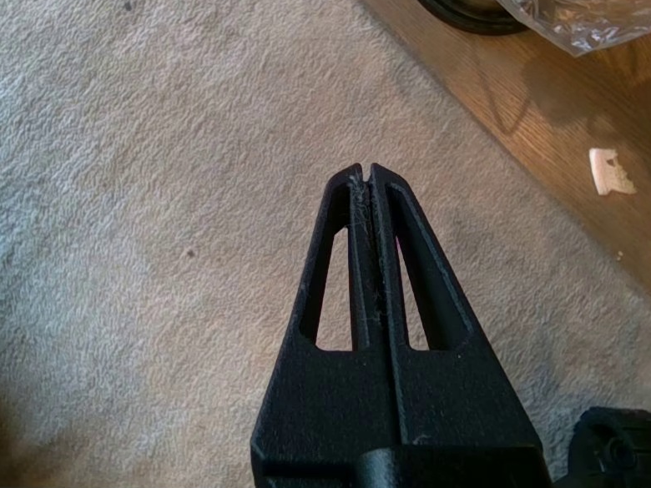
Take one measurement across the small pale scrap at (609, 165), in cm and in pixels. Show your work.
Real size ≈ 5.0 cm
Endpoints: (606, 149), (616, 191)
Apparent size = √((616 − 606)² + (191 − 149)²) = 43 px
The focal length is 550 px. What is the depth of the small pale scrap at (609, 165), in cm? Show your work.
Depth = focal length × real size ÷ apparent size = 550 × 5.0 ÷ 43 = 64.0 cm
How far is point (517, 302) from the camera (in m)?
0.625
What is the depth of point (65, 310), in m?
0.617
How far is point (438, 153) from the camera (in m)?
0.612
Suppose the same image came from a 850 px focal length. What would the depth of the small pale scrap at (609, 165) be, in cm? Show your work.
Depth = focal length × real size ÷ apparent size = 850 × 5.0 ÷ 43 = 98.8 cm
